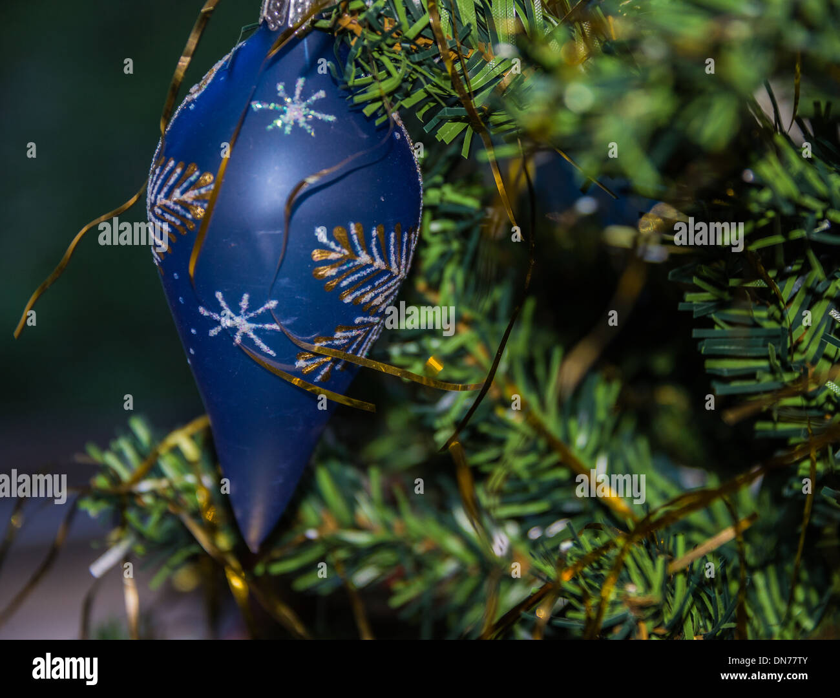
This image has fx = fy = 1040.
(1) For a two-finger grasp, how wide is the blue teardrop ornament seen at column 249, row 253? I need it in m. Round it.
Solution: 0.06 metres
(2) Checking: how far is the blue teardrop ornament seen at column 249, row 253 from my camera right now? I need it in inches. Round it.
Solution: 9 inches
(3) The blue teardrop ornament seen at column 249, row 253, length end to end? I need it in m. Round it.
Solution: 0.12 metres
